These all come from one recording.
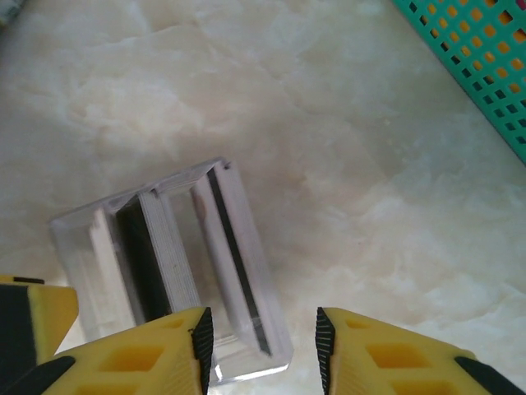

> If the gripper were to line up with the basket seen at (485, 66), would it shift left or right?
right
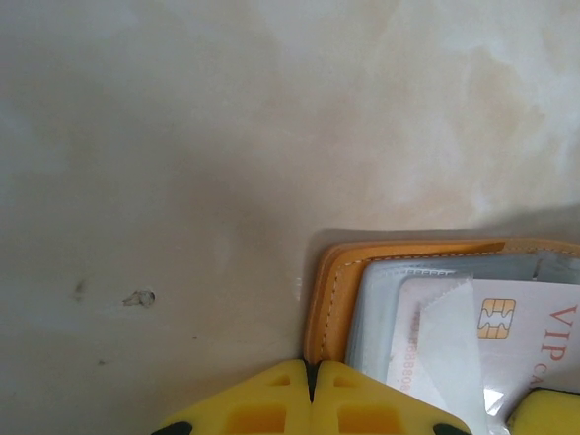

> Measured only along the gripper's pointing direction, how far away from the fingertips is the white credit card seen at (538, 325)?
10 mm
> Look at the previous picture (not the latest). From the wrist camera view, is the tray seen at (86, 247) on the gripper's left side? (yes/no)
yes
